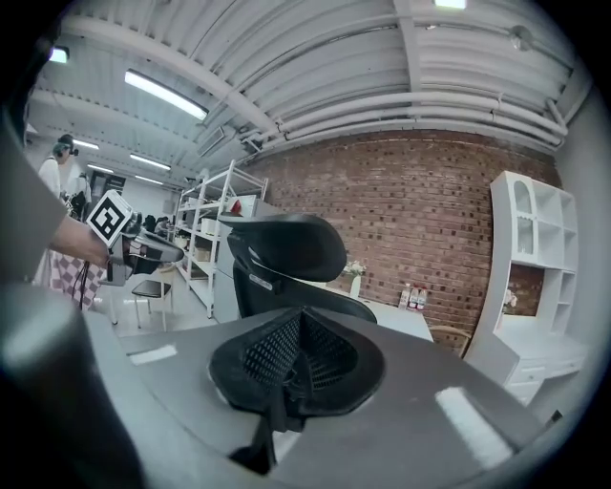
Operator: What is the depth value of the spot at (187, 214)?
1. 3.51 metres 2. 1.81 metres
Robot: 1. 3.51 metres
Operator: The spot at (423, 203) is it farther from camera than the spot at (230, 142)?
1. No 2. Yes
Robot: 1. No
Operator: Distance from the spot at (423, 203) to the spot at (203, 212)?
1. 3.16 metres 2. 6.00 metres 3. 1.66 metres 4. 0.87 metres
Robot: 1. 3.16 metres
